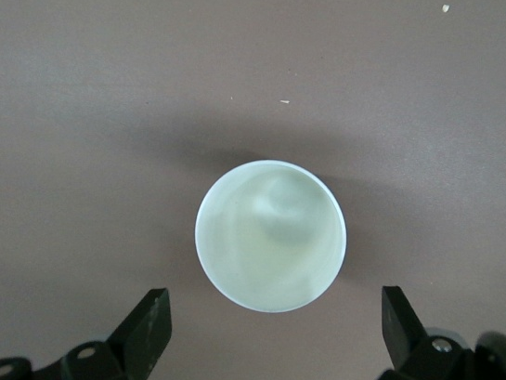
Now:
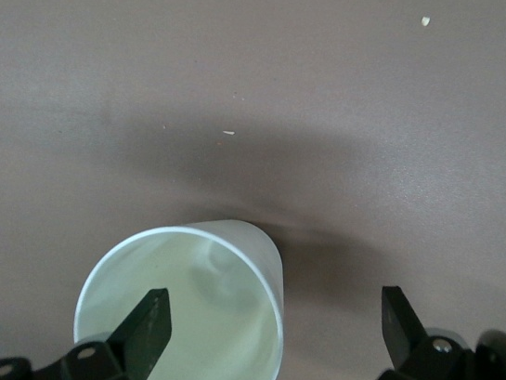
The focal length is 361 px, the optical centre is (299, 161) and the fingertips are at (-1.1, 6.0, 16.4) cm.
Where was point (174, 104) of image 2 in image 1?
[239, 79]
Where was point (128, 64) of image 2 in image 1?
[201, 47]
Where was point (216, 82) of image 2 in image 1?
[274, 60]
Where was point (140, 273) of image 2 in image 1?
[229, 205]
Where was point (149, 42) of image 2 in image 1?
[219, 29]
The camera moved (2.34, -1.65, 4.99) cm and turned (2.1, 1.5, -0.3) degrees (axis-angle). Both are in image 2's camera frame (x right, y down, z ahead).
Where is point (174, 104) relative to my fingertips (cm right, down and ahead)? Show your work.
Match in image 1: (239, 79)
Lens distortion: small
Corrected for the turn = (239, 79) rotated by (-2.1, -1.5, 0.3) degrees = (230, 92)
Disparity in x = 230 - 174 = 56 px
Pixels from centre = 230 - 299 = -69 px
Depth = (focal length · move right - pixels from centre · move ahead) / disparity = (361 · 2.34 - (-69) · 4.99) / 56 = (844.74 - (-344.31)) / 56 = 1189.05 / 56 = 21.2 cm
Right of the camera = (x - centre x) · depth / focal length = (174 - 299) · 21.2 / 361 = -7.3 cm
Down from the camera = (y - centre y) · depth / focal length = (104 - 161) · 21.2 / 361 = -3.3 cm
From the fingertips = (right, down, depth) - fingertips = (-7.3, -3.3, 21.2) - (-1.1, 6.0, 16.4) = (-6.2, -9.3, 4.8) cm
Would the fingertips close on that exact spot? no
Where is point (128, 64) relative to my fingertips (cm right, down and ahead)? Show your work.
Match in image 1: (201, 47)
Lens distortion: small
Corrected for the turn = (201, 47) rotated by (-2.1, -1.5, 0.3) degrees = (192, 60)
Disparity in x = 192 - 128 = 64 px
Pixels from centre = 192 - 299 = -107 px
Depth = (focal length · move right - pixels from centre · move ahead) / disparity = (361 · 2.34 - (-107) · 4.99) / 64 = (844.74 - (-533.93)) / 64 = 1378.67 / 64 = 21.5 cm
Right of the camera = (x - centre x) · depth / focal length = (128 - 299) · 21.5 / 361 = -10.2 cm
Down from the camera = (y - centre y) · depth / focal length = (64 - 161) · 21.5 / 361 = -5.8 cm
From the fingertips = (right, down, depth) - fingertips = (-10.2, -5.8, 21.5) - (-1.1, 6.0, 16.4) = (-9.1, -11.8, 5.1) cm
Would the fingertips close on that exact spot? no
